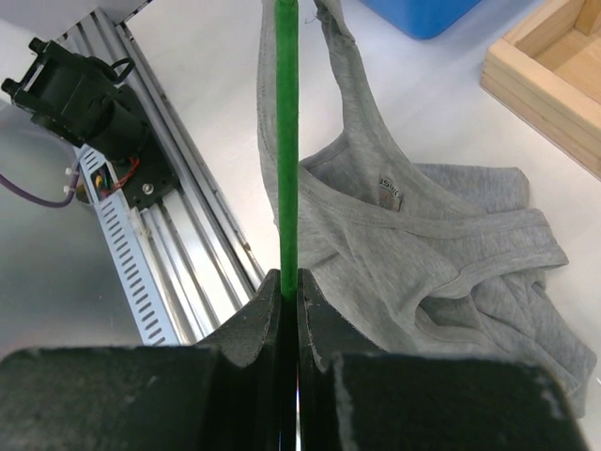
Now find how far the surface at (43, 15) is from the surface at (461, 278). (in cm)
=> 72.5 cm
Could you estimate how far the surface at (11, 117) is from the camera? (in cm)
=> 59.7 cm
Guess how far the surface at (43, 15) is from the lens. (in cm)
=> 58.5 cm
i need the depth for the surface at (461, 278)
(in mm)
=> 260 mm
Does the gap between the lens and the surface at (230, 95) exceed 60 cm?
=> no
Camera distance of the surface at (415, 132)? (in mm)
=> 369 mm
